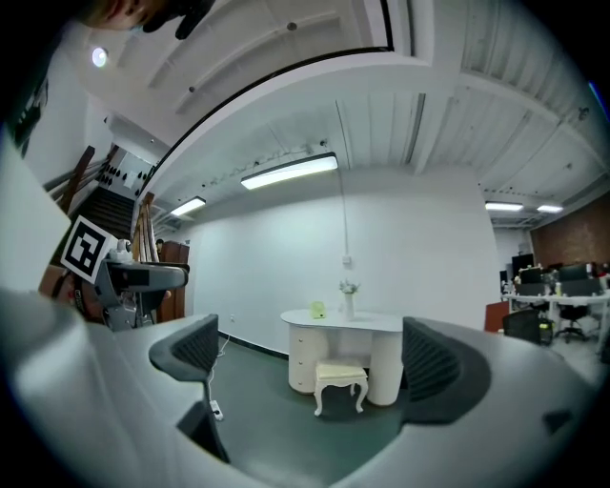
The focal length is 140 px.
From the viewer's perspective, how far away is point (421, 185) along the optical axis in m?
1.46

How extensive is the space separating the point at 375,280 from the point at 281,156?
1856mm

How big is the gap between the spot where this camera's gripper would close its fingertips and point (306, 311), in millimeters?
1536

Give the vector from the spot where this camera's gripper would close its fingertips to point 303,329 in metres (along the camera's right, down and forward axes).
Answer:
(-0.017, 0.662, 1.021)

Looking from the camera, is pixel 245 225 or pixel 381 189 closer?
pixel 381 189

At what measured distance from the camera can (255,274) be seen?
2.04 metres

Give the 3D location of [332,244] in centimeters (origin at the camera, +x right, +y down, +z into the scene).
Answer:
(31.4, -1.3, 172.9)

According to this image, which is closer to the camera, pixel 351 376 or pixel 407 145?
pixel 351 376

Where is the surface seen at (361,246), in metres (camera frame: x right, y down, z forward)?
(0.638, 0.009, 1.597)

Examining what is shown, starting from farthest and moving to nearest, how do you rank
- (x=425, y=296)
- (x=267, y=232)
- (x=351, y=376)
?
(x=267, y=232)
(x=425, y=296)
(x=351, y=376)

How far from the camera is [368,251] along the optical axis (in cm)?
155.7

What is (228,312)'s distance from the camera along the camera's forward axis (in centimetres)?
211.5

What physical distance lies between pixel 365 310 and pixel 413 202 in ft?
4.54

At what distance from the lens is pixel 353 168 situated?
72.26 inches

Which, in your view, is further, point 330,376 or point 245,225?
point 245,225

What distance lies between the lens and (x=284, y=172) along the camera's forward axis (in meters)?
1.48

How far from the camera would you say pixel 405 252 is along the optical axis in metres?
1.40

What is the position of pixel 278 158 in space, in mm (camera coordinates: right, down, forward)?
(-355, -1121, 1673)

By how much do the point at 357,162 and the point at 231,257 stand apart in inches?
96.79

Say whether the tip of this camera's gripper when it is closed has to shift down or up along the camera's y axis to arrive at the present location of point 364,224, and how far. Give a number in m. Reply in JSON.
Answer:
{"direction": "up", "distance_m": 0.305}

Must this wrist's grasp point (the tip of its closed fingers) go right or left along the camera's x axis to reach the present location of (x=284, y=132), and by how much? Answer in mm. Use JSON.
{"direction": "left", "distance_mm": 227}

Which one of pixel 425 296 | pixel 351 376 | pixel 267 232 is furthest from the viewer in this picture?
pixel 267 232

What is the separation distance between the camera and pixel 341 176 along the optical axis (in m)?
1.88

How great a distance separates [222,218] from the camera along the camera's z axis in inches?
103.33

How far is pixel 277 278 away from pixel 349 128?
1987 millimetres

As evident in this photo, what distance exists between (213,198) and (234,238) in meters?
1.12

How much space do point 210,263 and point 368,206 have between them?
2.90 m
